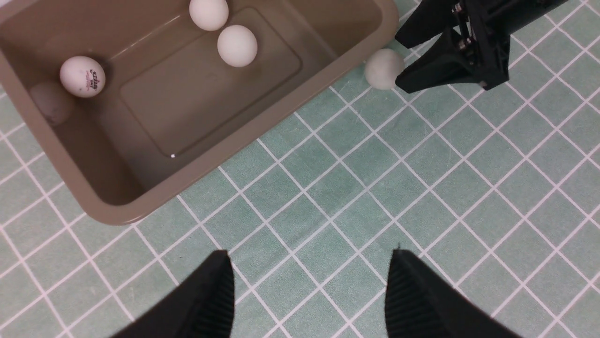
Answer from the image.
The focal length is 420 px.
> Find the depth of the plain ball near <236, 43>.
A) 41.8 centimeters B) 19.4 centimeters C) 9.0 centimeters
A) 41.8 centimeters
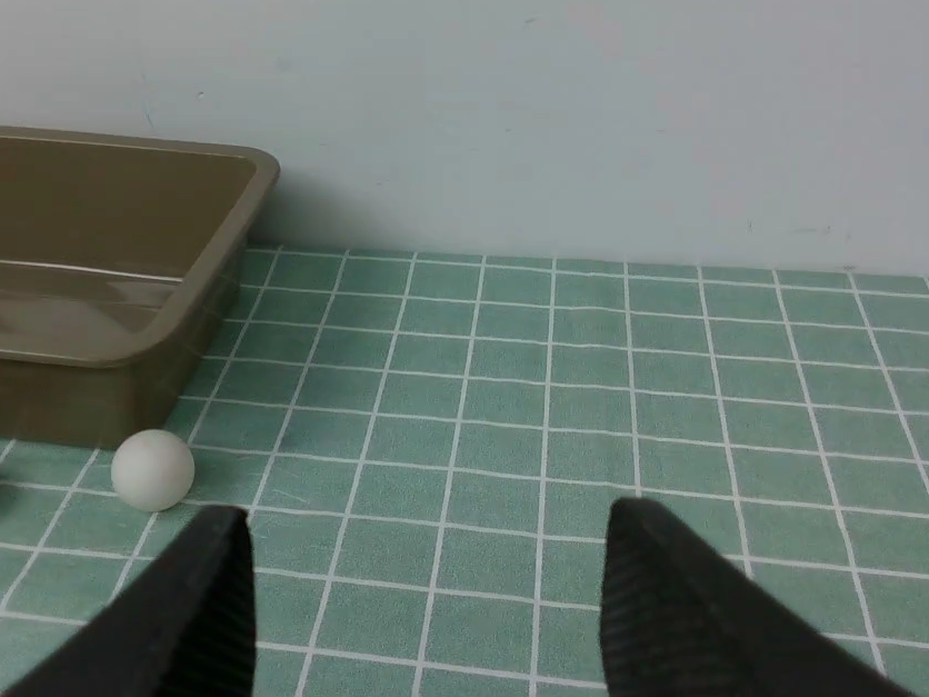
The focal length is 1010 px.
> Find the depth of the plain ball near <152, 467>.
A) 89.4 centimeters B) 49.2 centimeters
B) 49.2 centimeters
